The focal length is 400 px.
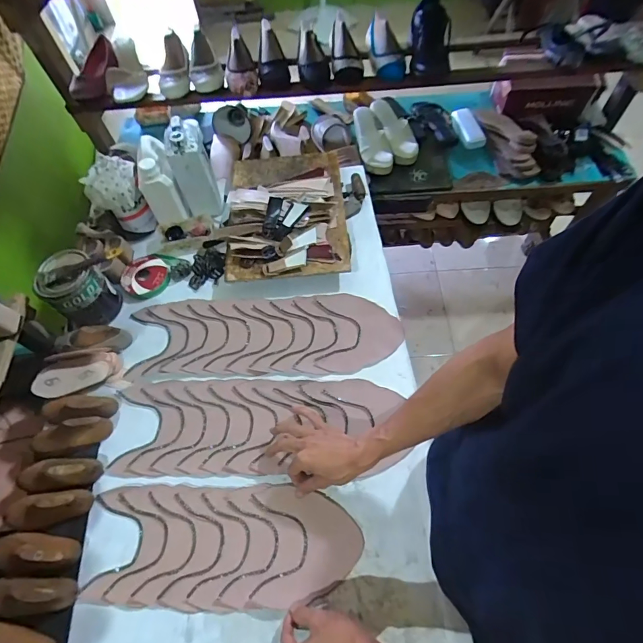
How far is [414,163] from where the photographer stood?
1204 millimetres

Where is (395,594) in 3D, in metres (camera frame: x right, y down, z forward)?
(0.109, 0.398, 0.586)

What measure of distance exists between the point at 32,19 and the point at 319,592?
127.4cm

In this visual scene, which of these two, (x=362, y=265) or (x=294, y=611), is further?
(x=362, y=265)

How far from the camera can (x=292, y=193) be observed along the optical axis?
900 millimetres

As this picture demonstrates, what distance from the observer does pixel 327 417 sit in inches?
28.25

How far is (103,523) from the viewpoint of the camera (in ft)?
2.146

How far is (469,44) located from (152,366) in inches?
46.52

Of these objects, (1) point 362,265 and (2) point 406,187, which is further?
(2) point 406,187

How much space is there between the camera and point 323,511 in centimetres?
64.5

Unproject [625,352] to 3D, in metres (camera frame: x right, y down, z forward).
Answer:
(0.191, 0.020, 0.252)

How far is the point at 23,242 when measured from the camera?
1.398 m

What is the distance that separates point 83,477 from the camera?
666mm

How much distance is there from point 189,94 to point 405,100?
745 millimetres

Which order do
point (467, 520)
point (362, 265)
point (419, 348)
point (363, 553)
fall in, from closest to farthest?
1. point (467, 520)
2. point (363, 553)
3. point (362, 265)
4. point (419, 348)

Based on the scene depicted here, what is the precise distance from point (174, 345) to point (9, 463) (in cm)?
43.9

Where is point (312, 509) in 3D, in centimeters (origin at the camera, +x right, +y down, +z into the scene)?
(-1.5, 30.1, 64.5)

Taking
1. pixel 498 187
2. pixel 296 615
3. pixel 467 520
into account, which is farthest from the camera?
pixel 498 187

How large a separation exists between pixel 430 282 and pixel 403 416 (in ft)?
4.390

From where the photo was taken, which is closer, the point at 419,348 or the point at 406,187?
the point at 406,187

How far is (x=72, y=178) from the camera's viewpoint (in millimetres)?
1528

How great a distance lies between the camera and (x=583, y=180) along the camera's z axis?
47.23 inches

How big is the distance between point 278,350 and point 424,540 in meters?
0.406
